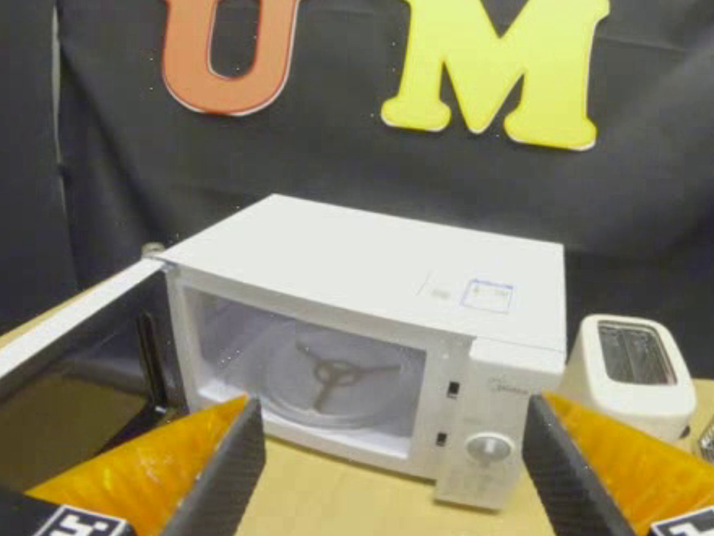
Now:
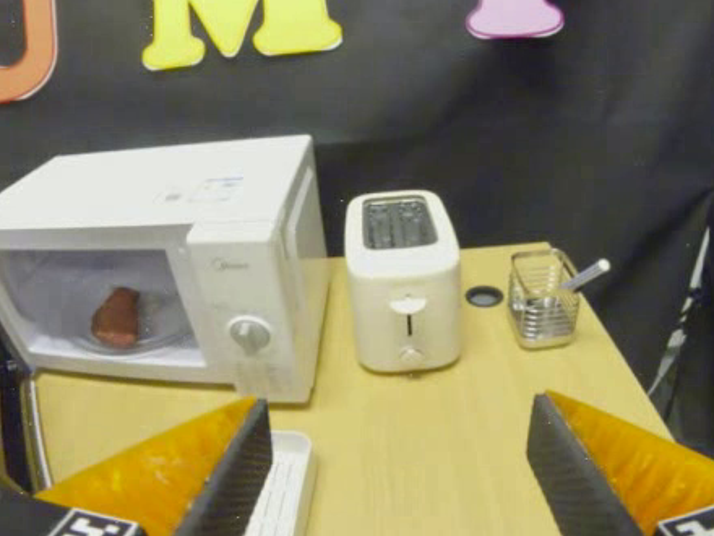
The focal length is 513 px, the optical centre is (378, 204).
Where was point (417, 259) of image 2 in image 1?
[655, 398]
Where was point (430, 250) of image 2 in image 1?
[668, 392]
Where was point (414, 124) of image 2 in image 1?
[645, 244]
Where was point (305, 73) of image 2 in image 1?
[549, 168]
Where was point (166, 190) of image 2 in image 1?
[429, 282]
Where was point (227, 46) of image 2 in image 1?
[476, 120]
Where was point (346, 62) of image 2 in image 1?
[593, 166]
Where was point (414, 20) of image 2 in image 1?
[671, 137]
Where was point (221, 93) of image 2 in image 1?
[456, 167]
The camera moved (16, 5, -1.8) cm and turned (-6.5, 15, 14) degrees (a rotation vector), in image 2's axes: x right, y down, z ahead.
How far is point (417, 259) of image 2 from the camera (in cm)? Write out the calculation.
In image 1: (655, 398)
Lens distortion: too large to triangulate
Estimated depth ≈ 52.4 cm
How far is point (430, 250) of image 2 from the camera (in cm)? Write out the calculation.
In image 1: (668, 392)
Lens distortion: too large to triangulate
Estimated depth ≈ 54.0 cm
